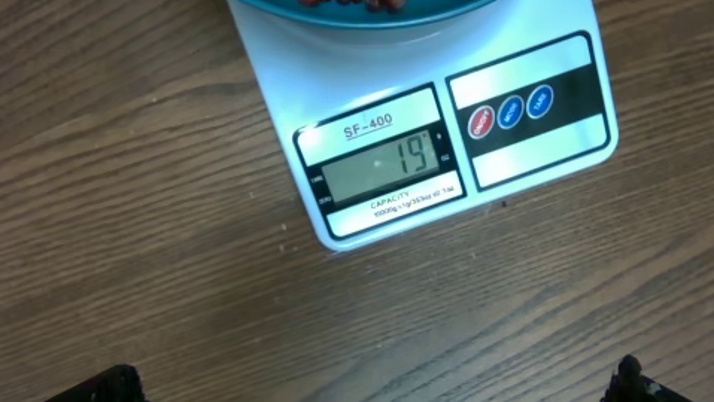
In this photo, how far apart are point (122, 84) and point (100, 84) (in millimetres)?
11

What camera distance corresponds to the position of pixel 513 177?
228 mm

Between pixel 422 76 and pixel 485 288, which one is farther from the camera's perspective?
pixel 485 288

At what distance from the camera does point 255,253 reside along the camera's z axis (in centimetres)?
25.0

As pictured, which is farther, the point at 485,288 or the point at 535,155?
the point at 485,288

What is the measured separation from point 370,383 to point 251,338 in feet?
0.223

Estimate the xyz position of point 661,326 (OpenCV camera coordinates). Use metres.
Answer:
(0.166, 0.069, 0.251)

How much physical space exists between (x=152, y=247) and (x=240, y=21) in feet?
0.394

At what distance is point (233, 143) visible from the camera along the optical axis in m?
0.244

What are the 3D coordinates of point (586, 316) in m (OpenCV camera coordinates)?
(0.124, 0.062, 0.251)

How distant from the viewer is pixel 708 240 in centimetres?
24.6

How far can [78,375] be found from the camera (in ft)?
0.848

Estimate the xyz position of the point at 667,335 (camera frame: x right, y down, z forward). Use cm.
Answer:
(17.0, 7.4, 25.2)

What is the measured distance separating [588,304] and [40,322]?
0.288 metres

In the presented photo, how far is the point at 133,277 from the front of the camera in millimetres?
252

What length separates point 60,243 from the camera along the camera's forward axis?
25.1 centimetres

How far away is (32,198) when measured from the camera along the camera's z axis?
0.815 feet

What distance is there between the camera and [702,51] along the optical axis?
0.235 meters

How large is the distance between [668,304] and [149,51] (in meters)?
0.297

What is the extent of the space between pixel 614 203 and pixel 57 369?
0.305 meters
